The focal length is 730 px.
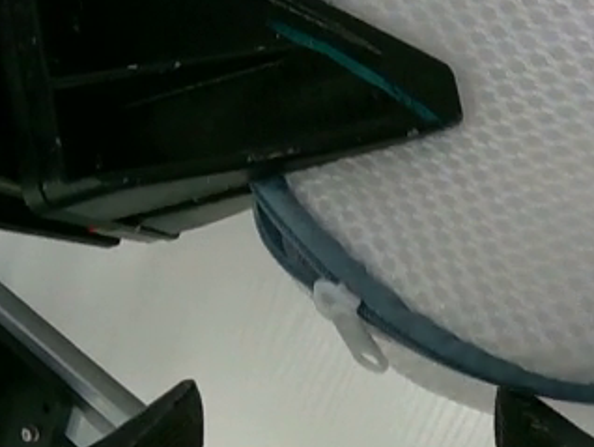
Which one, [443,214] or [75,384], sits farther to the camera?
[75,384]

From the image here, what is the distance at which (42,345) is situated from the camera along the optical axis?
44.8 centimetres

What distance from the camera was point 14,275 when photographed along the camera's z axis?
471 millimetres

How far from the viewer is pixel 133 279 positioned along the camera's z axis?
0.404m

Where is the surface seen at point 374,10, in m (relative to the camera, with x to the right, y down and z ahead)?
(0.016, -0.043, 0.153)

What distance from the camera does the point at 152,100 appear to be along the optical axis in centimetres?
15.3

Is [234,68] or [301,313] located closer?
[234,68]

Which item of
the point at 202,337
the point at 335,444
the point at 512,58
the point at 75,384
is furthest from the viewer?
the point at 75,384

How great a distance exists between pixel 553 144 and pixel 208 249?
256 mm

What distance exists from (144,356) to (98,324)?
1.64 inches

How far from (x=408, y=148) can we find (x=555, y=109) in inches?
1.15

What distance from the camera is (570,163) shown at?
0.131 metres

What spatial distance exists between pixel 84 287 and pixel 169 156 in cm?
29.9

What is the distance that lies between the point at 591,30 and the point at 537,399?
68 mm

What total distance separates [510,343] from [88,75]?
95mm

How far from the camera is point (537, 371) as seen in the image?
5.12 inches

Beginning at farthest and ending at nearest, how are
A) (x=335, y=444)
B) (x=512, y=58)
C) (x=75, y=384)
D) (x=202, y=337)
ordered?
1. (x=75, y=384)
2. (x=202, y=337)
3. (x=335, y=444)
4. (x=512, y=58)

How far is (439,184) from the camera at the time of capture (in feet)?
0.468

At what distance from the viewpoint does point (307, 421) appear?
0.332 metres

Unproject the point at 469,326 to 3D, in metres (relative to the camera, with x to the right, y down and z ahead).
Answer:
(0.033, 0.020, 0.136)

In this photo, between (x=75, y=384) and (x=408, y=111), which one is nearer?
(x=408, y=111)

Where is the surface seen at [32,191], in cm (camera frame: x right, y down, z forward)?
(-5.0, -0.6, 14.3)

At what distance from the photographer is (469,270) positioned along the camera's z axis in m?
0.137
